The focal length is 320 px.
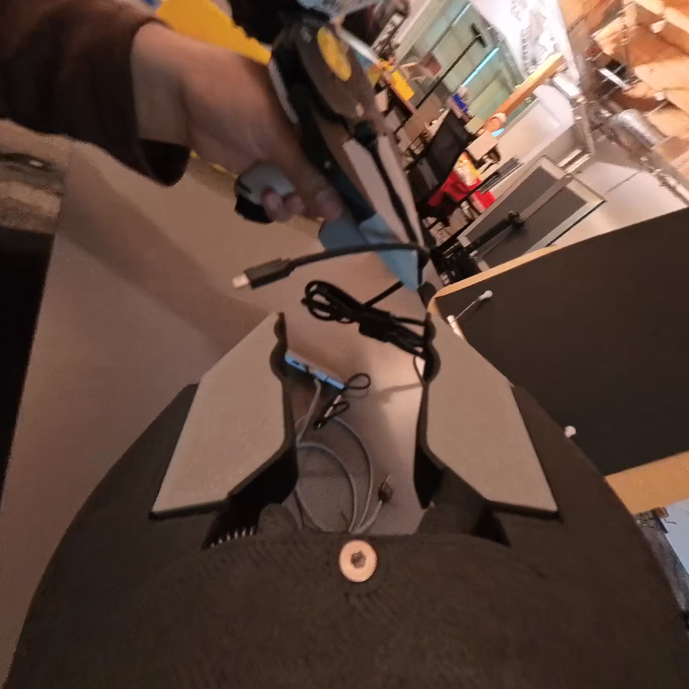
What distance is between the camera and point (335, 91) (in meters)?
0.171

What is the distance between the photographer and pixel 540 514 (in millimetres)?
59

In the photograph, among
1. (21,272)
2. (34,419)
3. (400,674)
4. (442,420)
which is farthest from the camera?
(21,272)

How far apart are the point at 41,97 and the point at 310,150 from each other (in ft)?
0.584

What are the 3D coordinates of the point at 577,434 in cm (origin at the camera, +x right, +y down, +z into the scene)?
(28.2, 10.7, 36.8)

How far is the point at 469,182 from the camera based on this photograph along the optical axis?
2.792 m

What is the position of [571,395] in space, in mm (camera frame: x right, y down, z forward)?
(286, 63, 383)

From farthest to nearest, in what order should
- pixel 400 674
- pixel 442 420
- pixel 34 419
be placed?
1. pixel 34 419
2. pixel 442 420
3. pixel 400 674

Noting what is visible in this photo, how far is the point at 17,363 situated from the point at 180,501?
236 mm

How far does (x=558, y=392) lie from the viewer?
15.26 inches

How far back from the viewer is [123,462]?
0.071 metres

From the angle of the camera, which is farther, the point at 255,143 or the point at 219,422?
the point at 255,143

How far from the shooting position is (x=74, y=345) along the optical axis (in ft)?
0.725

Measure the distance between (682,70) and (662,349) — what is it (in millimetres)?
6388

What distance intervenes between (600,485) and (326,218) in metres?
0.193

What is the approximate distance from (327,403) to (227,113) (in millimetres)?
261

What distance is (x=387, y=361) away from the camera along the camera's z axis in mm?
476

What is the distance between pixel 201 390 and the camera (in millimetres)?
90

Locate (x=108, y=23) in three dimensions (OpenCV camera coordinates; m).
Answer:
(-0.134, -0.184, 0.186)

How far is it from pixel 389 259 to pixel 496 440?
6.17 inches

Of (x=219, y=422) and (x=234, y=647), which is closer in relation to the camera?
(x=234, y=647)

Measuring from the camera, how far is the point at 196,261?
327 millimetres
